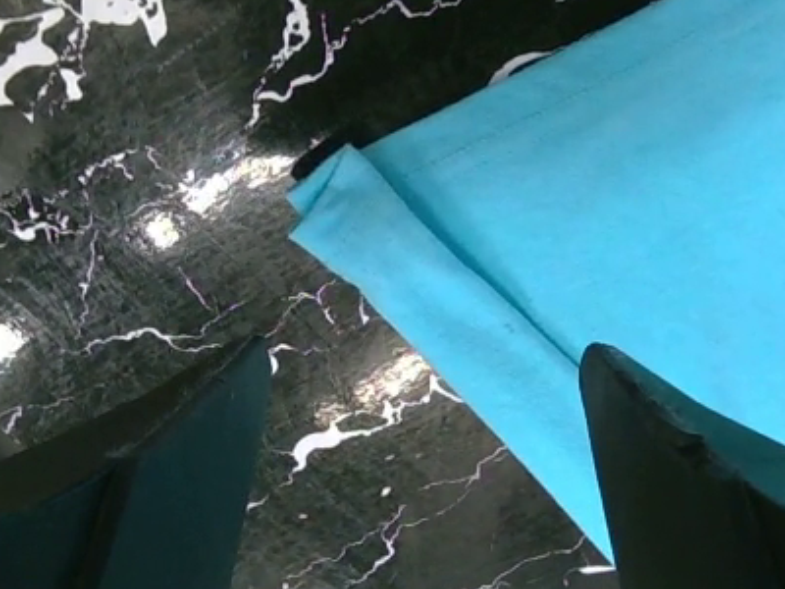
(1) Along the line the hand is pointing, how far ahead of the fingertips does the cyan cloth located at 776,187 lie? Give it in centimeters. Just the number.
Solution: 7.1
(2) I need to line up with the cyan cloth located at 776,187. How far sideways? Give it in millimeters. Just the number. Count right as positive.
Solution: 96
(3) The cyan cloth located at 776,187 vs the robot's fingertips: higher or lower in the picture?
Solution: higher
